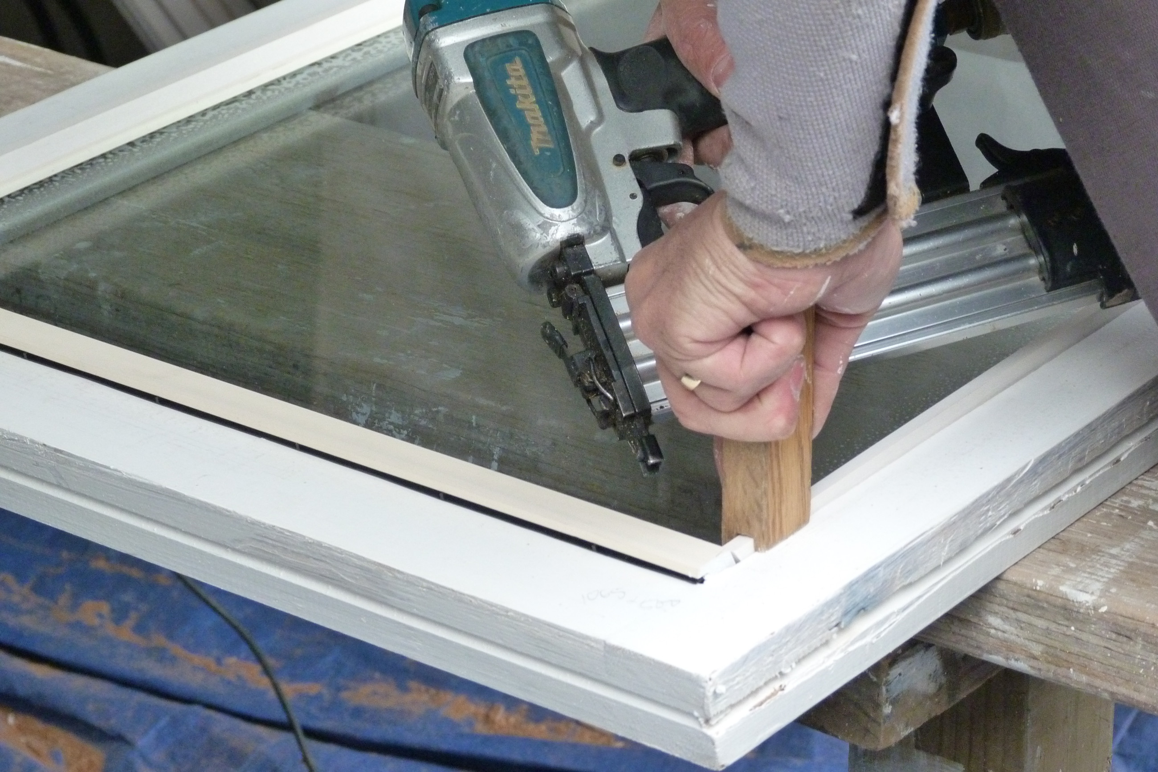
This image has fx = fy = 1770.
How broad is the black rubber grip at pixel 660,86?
1.5 inches
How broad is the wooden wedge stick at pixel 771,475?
1.7 inches
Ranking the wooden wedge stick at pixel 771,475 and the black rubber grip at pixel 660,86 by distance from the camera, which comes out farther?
The black rubber grip
